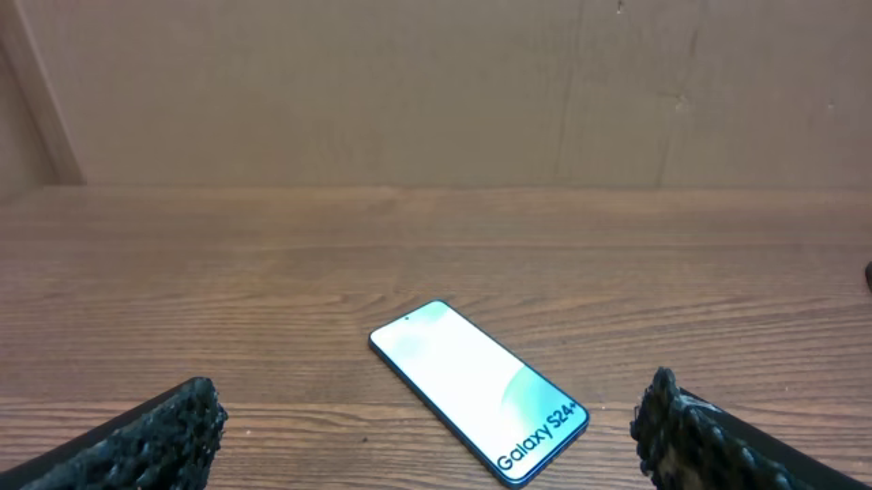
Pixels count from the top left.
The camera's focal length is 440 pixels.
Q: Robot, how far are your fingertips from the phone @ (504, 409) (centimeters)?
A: ~20.6 centimeters
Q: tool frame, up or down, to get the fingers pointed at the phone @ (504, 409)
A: down
